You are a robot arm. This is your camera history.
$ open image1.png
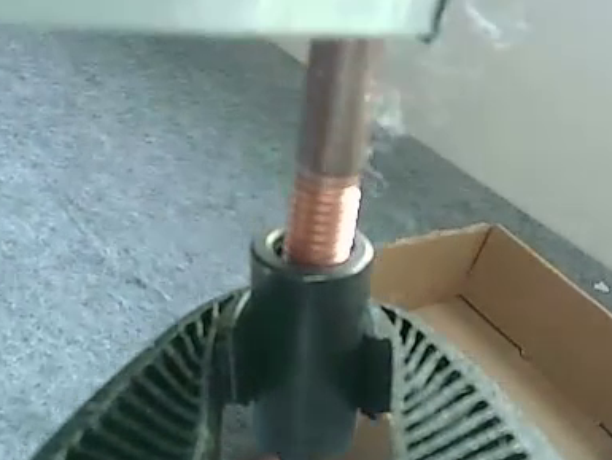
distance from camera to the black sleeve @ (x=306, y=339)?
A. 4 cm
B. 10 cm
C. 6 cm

B

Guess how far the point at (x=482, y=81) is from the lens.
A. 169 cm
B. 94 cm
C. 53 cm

C

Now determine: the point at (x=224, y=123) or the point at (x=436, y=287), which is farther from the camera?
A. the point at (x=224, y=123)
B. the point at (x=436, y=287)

A

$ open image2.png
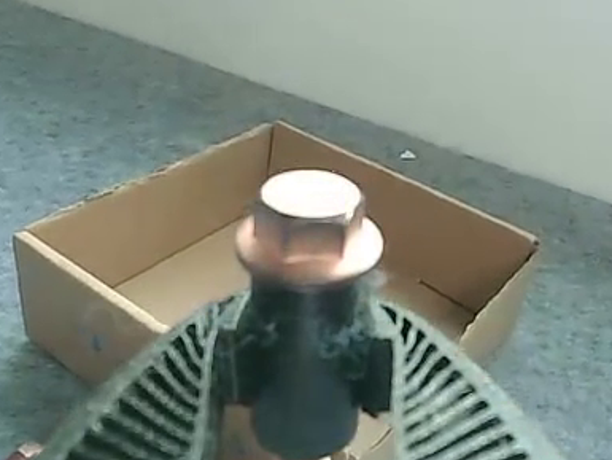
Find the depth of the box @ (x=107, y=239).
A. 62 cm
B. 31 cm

B

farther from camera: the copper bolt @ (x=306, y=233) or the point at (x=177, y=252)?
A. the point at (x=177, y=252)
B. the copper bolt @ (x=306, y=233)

A

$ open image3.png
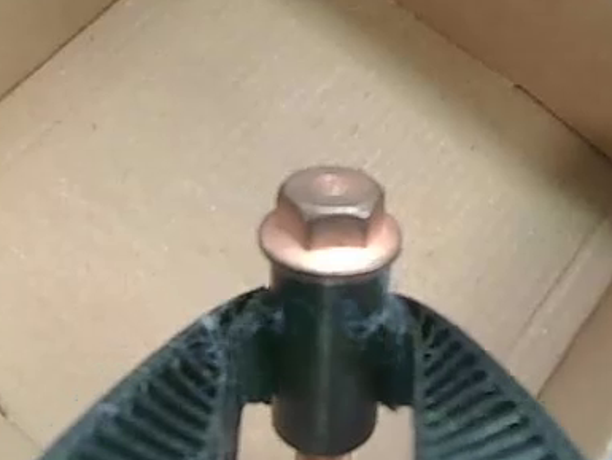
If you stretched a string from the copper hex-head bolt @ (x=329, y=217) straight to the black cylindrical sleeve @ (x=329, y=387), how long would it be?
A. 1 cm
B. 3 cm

B

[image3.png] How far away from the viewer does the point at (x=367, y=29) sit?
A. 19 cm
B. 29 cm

A

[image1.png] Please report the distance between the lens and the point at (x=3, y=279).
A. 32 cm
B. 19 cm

A

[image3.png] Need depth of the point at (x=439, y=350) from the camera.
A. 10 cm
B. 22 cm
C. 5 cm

A

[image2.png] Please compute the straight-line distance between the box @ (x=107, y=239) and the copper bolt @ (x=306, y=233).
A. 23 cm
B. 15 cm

A

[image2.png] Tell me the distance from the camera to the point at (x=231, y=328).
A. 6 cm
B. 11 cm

B

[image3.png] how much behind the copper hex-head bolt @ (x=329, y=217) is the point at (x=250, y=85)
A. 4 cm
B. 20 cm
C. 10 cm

C

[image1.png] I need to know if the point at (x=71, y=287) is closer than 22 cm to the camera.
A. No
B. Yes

A

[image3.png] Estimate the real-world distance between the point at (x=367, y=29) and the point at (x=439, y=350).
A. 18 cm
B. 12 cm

B

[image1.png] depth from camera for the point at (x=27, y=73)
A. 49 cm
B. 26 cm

A

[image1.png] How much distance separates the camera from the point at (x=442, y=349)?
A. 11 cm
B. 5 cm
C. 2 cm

A

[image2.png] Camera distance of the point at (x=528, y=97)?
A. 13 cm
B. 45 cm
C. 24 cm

B

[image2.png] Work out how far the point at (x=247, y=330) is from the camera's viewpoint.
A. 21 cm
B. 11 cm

B

